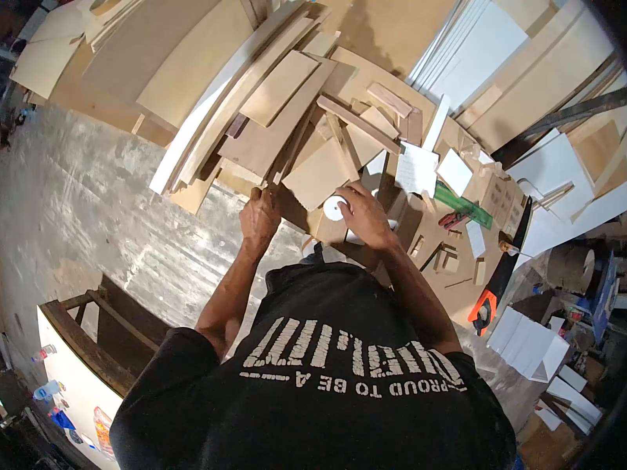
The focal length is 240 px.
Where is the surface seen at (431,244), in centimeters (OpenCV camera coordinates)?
(33.7, 2.8, 62.9)

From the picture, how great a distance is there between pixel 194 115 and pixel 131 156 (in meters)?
1.349

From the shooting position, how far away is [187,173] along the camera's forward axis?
511mm

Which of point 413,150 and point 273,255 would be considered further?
point 273,255

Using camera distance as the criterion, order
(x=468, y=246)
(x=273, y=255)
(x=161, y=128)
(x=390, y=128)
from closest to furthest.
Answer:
(x=161, y=128) < (x=390, y=128) < (x=468, y=246) < (x=273, y=255)

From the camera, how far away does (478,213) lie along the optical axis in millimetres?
627

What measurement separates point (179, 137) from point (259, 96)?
0.725 ft

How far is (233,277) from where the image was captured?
432 millimetres

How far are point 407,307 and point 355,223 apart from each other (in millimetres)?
190

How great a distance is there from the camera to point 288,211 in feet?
1.918

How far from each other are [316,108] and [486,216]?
2.019ft

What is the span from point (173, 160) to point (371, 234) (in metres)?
0.483

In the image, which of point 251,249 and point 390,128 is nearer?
point 251,249

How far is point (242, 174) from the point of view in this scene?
21.01 inches

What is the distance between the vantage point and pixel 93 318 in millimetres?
1416

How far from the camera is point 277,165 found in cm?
57.8

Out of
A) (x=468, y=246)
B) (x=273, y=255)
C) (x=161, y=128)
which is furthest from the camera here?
(x=273, y=255)

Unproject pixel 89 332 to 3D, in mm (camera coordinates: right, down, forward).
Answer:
(-2107, 981, 1406)

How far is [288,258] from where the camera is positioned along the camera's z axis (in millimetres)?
1465

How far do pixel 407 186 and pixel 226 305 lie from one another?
1.671ft

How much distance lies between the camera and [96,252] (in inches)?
55.70

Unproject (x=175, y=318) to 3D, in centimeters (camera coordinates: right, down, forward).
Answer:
(-97.5, 61.0, 144.9)
